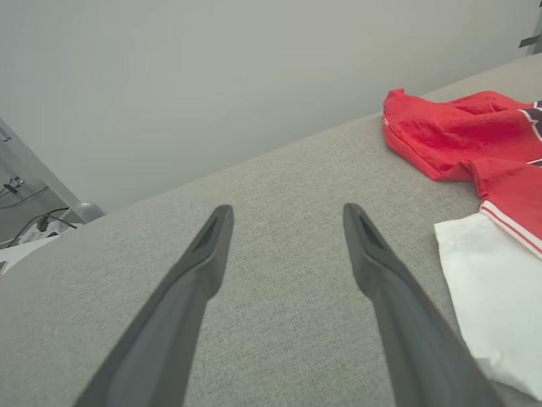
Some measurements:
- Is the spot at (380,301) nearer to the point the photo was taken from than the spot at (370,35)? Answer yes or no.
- yes
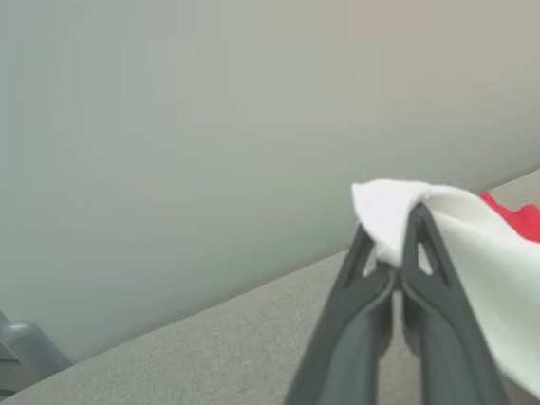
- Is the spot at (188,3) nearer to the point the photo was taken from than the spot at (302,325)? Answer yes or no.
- no
